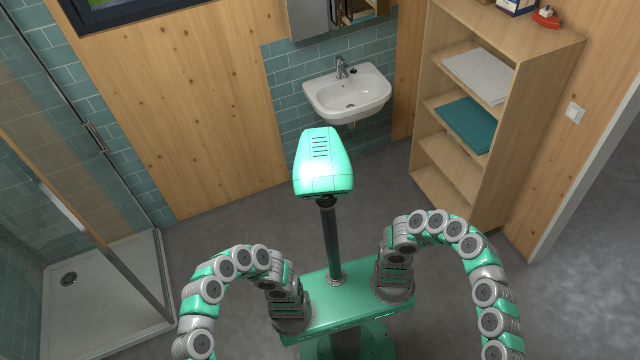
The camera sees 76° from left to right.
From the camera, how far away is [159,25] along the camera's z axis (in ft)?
6.81

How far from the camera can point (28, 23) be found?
1.84m

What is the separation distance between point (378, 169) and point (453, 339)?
1.37 m

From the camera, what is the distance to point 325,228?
1.43m

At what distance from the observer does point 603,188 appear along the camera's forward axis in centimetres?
295.3

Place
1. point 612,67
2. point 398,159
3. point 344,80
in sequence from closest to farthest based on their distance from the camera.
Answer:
point 612,67 < point 344,80 < point 398,159

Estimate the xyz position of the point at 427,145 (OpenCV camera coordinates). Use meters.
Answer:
(0.726, -0.233, 2.781)

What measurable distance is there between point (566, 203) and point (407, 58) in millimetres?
1387

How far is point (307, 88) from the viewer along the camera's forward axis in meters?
2.60

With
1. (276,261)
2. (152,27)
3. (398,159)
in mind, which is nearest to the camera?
(276,261)

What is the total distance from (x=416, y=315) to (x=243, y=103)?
1.68 metres

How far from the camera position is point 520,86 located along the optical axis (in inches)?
68.72

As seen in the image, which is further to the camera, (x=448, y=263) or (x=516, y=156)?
(x=448, y=263)

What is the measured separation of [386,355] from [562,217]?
1232mm

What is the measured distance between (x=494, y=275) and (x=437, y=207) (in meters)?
1.81

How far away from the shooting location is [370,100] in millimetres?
2467

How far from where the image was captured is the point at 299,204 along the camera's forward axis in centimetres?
310.4

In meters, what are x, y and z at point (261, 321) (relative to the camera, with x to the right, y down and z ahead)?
(-0.361, 0.874, 2.542)

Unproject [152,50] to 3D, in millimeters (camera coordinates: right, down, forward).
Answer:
(-874, -675, 2147)

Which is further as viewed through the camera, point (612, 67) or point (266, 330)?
point (266, 330)

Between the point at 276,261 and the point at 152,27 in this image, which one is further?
the point at 152,27

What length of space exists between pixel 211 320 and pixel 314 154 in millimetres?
527

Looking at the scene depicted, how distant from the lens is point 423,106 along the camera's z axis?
2.60 meters
